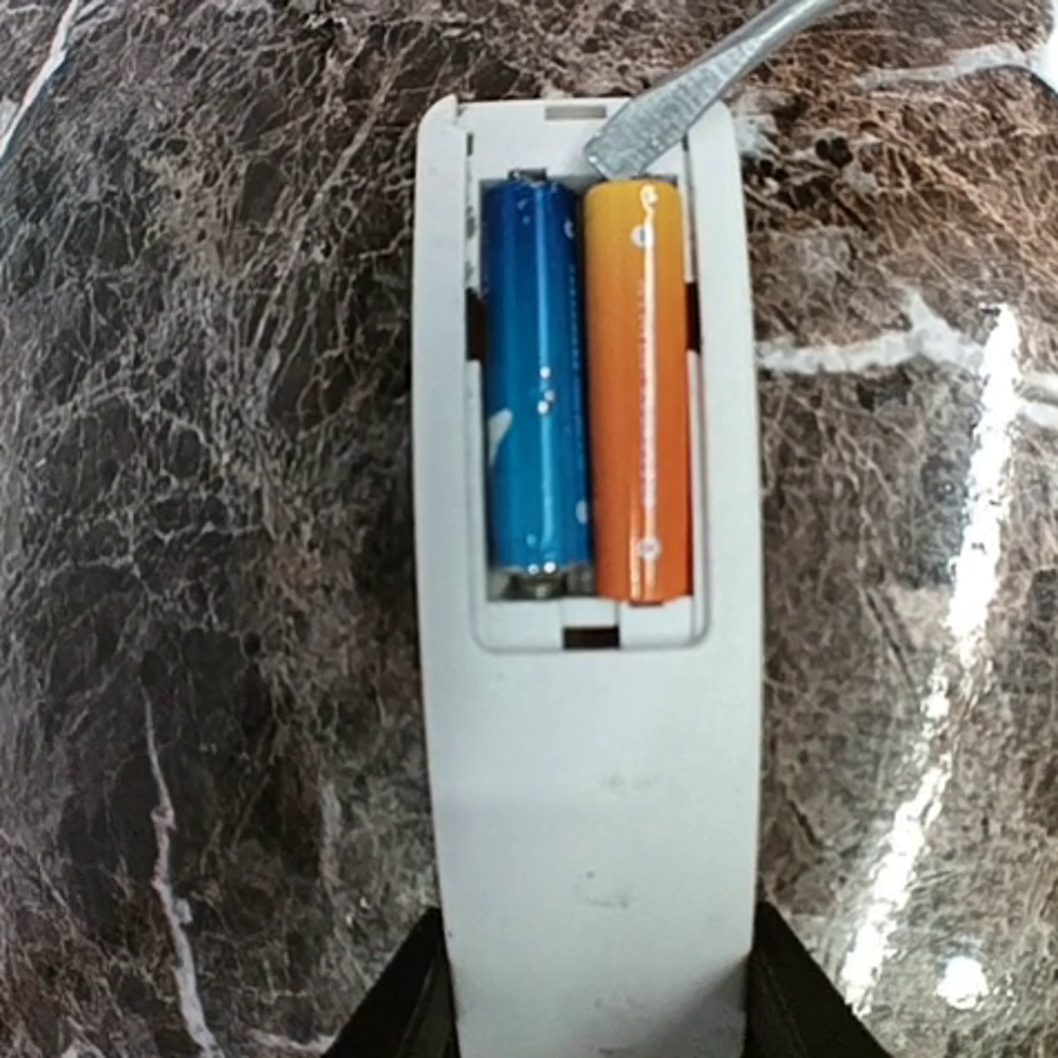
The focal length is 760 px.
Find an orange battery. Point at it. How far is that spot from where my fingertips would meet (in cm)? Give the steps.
Where the fingertips would meet: at (604, 940), depth ≈ 9.2 cm
Orange battery: at (636, 290), depth ≈ 7.8 cm
Forward = object depth - fingertip depth = 7.8 - 9.2 = -1.4 cm
Right of the fingertips ≈ 0.3 cm
Down from the fingertips ≈ -8.0 cm
Distance = √(forward² + right² + down²) = √((-1.4)² + 0.3² + (-8.0)²) = 8.1 cm
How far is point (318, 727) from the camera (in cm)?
10.7
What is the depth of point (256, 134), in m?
0.116
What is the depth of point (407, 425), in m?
0.109
